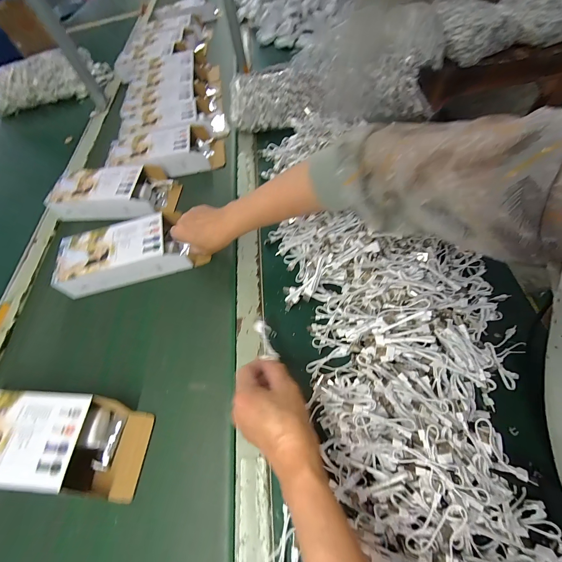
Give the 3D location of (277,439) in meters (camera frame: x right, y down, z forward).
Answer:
(-0.003, 0.141, 0.236)

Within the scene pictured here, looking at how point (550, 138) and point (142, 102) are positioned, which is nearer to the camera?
point (550, 138)

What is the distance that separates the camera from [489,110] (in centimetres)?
133.6

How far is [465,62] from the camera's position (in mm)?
695

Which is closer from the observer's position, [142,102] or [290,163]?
[290,163]

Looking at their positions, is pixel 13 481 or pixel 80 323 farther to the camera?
pixel 80 323

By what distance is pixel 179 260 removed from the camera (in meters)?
0.468

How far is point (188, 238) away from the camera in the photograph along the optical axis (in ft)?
1.286

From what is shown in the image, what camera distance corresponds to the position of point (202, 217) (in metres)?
0.377

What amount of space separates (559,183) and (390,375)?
239 mm

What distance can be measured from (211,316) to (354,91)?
570mm

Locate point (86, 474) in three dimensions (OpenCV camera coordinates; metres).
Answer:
(-0.241, 0.239, 0.328)

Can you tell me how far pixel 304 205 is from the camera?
0.326 metres

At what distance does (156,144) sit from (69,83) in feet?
1.726

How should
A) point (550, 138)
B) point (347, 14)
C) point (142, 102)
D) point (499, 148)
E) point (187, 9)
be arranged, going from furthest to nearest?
point (187, 9) → point (347, 14) → point (142, 102) → point (499, 148) → point (550, 138)

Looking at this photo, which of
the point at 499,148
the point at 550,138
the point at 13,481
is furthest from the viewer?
the point at 13,481

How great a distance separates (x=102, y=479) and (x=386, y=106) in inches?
32.67

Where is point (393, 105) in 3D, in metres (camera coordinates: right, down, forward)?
(0.251, -0.391, 0.590)

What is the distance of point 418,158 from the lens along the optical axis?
0.247m

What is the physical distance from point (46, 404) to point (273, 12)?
1.224m

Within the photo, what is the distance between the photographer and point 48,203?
0.548 meters

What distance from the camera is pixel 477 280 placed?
1.298 ft

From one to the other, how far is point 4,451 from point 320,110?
783mm
